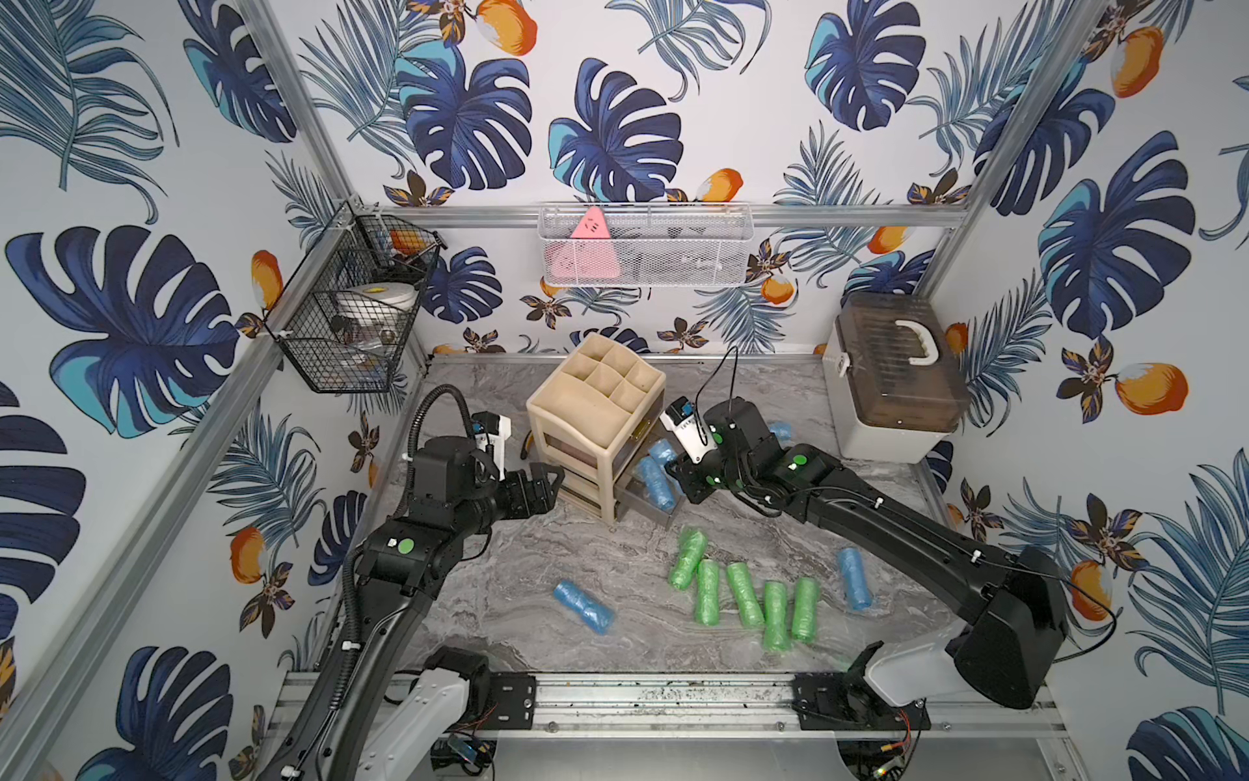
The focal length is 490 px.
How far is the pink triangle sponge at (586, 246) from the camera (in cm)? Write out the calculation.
Edge pixels: (586, 212), (586, 279)
Actual span ≈ 12.2 cm
Apparent span = 279 − 212 = 67 px
Depth = focal length × actual span ÷ apparent span = 490 × 12.2 ÷ 67 = 89.2 cm
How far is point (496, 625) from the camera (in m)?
0.842
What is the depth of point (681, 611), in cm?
85.3
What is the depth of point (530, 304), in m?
1.169
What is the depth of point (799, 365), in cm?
123.2
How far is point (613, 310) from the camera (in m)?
1.188
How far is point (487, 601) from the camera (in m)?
0.866
